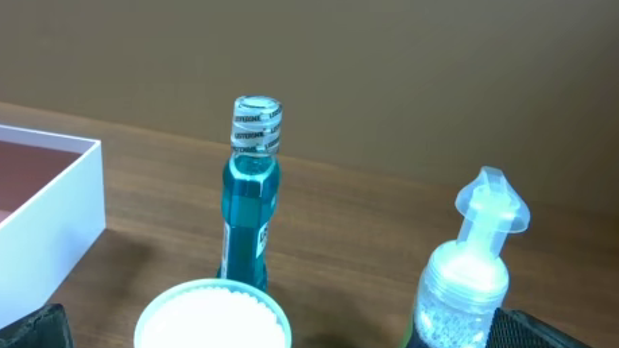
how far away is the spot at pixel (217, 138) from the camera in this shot 643 mm
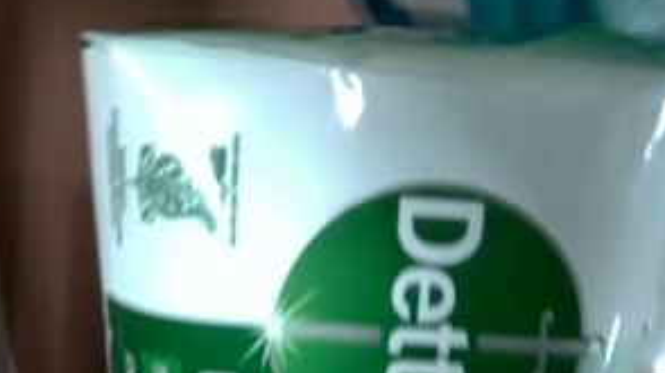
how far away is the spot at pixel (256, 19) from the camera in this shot 203 mm
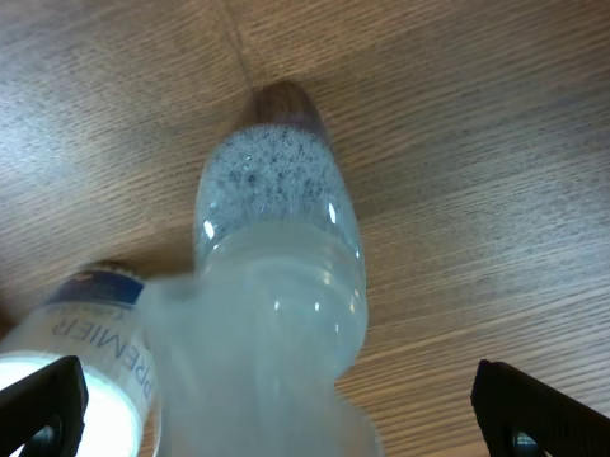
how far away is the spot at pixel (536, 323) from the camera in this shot 255 mm
